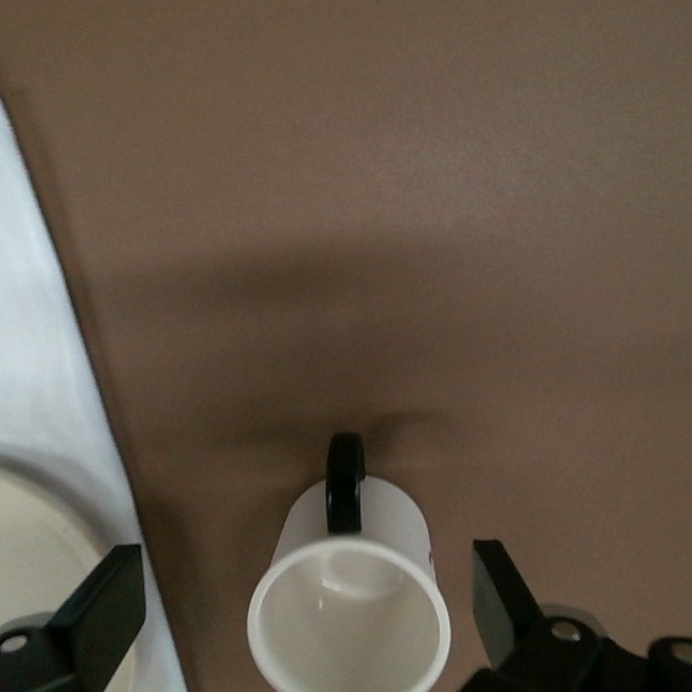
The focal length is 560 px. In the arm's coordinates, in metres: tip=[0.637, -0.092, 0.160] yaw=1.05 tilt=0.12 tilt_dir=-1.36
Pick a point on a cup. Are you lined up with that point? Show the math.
Cup: pixel (346, 609)
Where the gripper would land: (348, 396)
Gap right in the picture ≈ -0.002 m
Gap up in the picture ≈ -0.130 m
Picture right, in the arm's axes = (cos(yaw), sin(yaw)) = (cos(1.05), sin(1.05)) = (0.498, 0.867)
Picture up, in the arm's axes = (-sin(yaw), cos(yaw)) = (-0.867, 0.498)
Move = gap right × picture right + gap up × picture up = -0.002 × (0.498, 0.867) + (-0.130) × (-0.867, 0.498) = (0.112, -0.066) m
New position = tip + move = (0.637, -0.092) + (0.112, -0.066) = (0.749, -0.158) m
Distance to move = √(0.112² + (-0.066)²) = 0.130 m
Lined up (within 0.02 m)? 0.130 ≥ 0.02, so no
